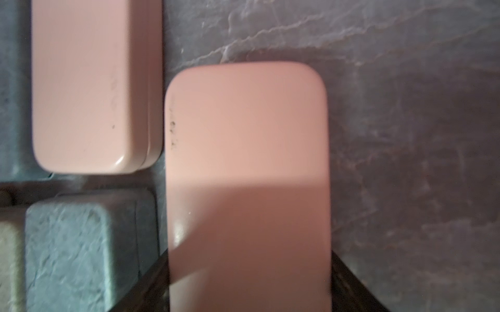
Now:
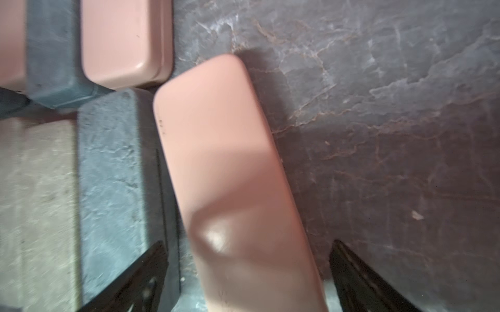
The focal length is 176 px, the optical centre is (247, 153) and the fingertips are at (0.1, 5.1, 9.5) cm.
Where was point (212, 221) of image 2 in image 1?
out of view
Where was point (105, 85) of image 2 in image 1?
[67, 173]
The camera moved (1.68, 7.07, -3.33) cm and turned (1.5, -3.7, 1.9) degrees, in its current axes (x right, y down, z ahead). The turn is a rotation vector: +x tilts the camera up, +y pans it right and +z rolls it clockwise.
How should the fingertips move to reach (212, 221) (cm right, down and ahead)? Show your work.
In image 1: out of view, so can't triangulate
Depth by eye ≈ 10.6 cm
Right of the camera ≈ -2.1 cm
Down from the camera ≈ 3.9 cm
From the fingertips = (right, down, depth) − fingertips = (-2.1, 3.9, 10.6) − (0.1, 5.1, 9.5) = (-2.2, -1.2, 1.1) cm
If I closed now, would that point be between the fingertips? maybe
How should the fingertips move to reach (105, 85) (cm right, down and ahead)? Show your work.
In image 1: (67, 173)
Lens distortion: small
Corrected for the turn = (67, 173) rotated by (-1.5, 3.7, -1.9) degrees = (89, 182)
Shift in y = 182 − 85 = 97 px
Pixels from centre = 182 − 153 = 29 px
Depth = (focal length × move down − pixels from centre × move ahead) / shift = (176 × 7.07 − 29 × (-3.33)) / 97 = (1244.32 − (-96.57)) / 97 = 1340.89 / 97 = 13.8 cm
Right of the camera ≈ -11.2 cm
Down from the camera ≈ -5.0 cm
From the fingertips = (right, down, depth) − fingertips = (-11.2, -5.0, 13.8) − (0.1, 5.1, 9.5) = (-11.3, -10.1, 4.3) cm
If I closed now, would that point be between the fingertips? no
